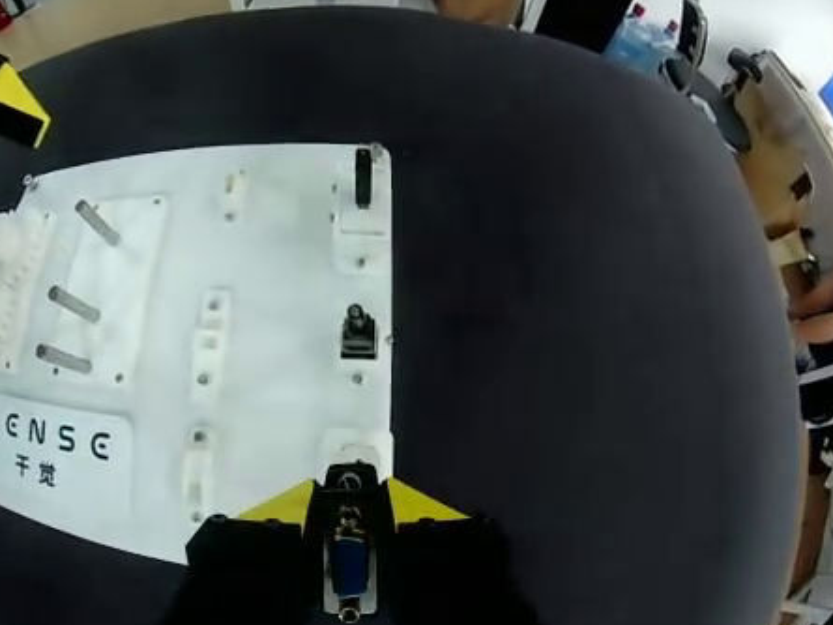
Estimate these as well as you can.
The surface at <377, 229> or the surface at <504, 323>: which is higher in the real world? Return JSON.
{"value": "surface at <377, 229>"}
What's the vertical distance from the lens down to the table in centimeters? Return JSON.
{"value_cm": 19.9}
